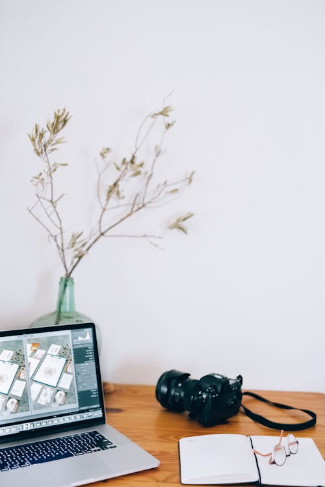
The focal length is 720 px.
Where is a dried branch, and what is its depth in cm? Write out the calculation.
Pixel: (103, 188)
Opposite edges: (28, 209), (193, 173)
Span in the image = √((193 − 28)² + (209 − 173)²) = 169 px
Real span ≈ 40.4 cm
Distance from the camera = focal length × real span / span in the image = 720 × 40.4 / 169 = 172.1 cm
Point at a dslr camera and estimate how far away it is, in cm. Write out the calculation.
Pixel: (200, 396)
Opposite edges: (156, 389), (240, 402)
Span in the image = √((240 − 156)² + (402 − 389)²) = 85 px
Real span ≈ 17.7 cm
Distance from the camera = focal length × real span / span in the image = 720 × 17.7 / 85 = 149.9 cm
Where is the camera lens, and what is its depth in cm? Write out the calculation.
Pixel: (178, 391)
Opposite edges: (158, 379), (199, 405)
Span in the image = √((199 − 158)² + (405 − 379)²) = 49 px
Real span ≈ 10.1 cm
Distance from the camera = focal length × real span / span in the image = 720 × 10.1 / 49 = 148.4 cm
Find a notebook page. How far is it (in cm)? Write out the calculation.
Pixel: (217, 460)
Opposite edges: (179, 458), (255, 461)
Span in the image = √((255 − 179)² + (461 − 458)²) = 76 px
Real span ≈ 13.8 cm
Distance from the camera = focal length × real span / span in the image = 720 × 13.8 / 76 = 130.7 cm
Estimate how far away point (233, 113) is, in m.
1.683
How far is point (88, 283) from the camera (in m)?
1.723
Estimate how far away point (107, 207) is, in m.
1.718
